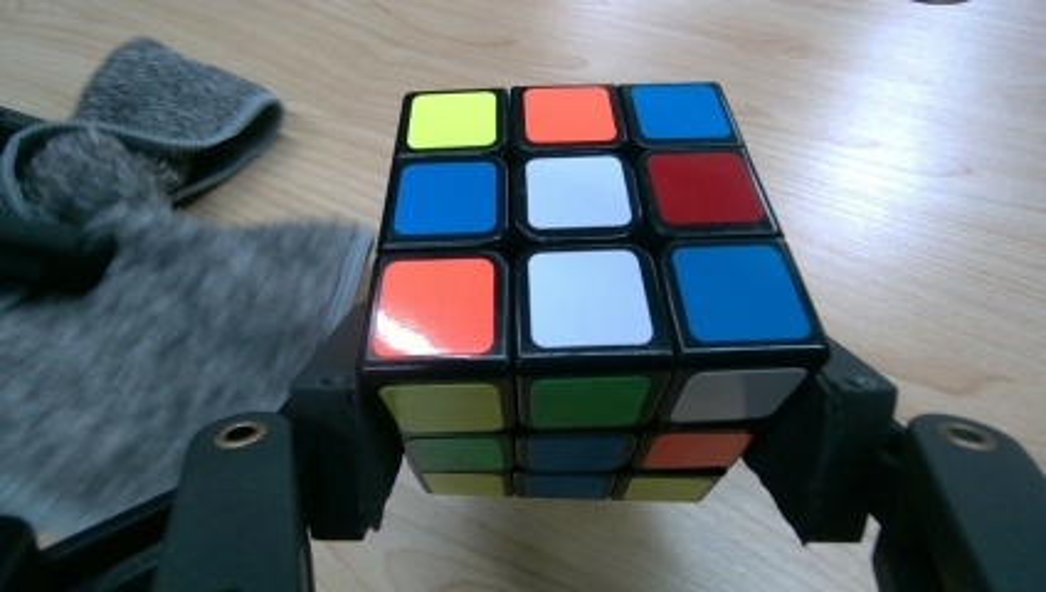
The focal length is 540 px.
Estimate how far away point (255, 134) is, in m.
0.232
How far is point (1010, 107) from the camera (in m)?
0.228
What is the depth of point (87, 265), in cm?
17.3
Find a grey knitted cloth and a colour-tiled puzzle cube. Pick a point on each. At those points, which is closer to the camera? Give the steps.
Grey knitted cloth: pixel (144, 358), depth ~ 16.0 cm
Colour-tiled puzzle cube: pixel (593, 331), depth ~ 6.7 cm
Comparison: 6.7 < 16.0
Closer to the camera: colour-tiled puzzle cube
